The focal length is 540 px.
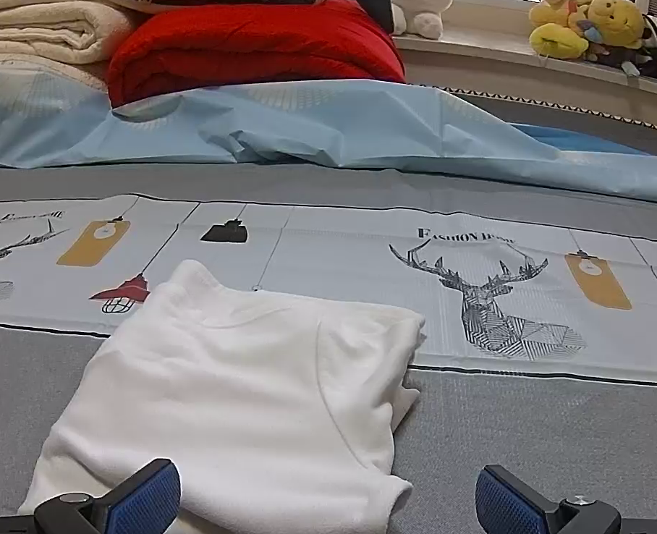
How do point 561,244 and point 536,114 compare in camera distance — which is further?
point 536,114

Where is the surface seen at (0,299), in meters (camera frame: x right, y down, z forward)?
(-0.369, 0.026, 0.531)

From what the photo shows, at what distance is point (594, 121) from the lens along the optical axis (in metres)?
1.252

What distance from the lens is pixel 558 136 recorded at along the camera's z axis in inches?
42.17

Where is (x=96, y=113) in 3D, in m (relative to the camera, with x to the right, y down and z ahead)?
(-0.453, -0.316, 0.976)

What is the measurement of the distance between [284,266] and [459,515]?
346 millimetres

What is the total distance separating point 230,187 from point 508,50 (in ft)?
3.064

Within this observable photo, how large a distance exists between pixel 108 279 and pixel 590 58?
4.628 ft

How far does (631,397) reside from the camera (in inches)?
16.05

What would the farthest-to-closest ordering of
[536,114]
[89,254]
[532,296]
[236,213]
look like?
[536,114] → [236,213] → [89,254] → [532,296]

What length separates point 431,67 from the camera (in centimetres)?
136.4

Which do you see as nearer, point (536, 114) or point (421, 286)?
point (421, 286)

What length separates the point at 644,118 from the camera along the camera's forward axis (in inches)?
51.65

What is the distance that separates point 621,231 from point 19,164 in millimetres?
1064

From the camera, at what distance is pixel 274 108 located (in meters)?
0.908

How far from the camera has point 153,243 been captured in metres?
0.640

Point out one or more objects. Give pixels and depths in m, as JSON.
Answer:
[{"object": "light blue sheet", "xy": [305, 126], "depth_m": 0.891}, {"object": "red quilt", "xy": [255, 46], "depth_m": 0.895}]

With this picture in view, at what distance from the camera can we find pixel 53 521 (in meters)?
0.077
